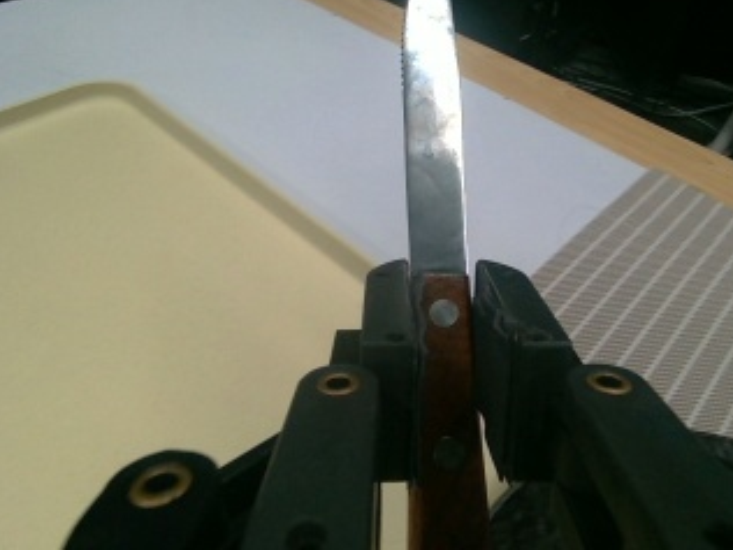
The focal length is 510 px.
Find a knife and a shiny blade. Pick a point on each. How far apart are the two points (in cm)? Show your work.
Knife: at (448, 497), depth ≈ 8.1 cm
Shiny blade: at (430, 77), depth ≈ 11.3 cm
Difference in the image plane ≈ 8.0 cm
Depth difference = 11.3 - 8.1 = 3.2 cm
Straight-line distance = √(difference in the image plane² + depth difference²) = √(8.0² + 3.2²) = 8.6 cm
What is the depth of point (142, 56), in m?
0.40
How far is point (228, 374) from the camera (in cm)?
22.5
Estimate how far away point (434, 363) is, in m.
0.09
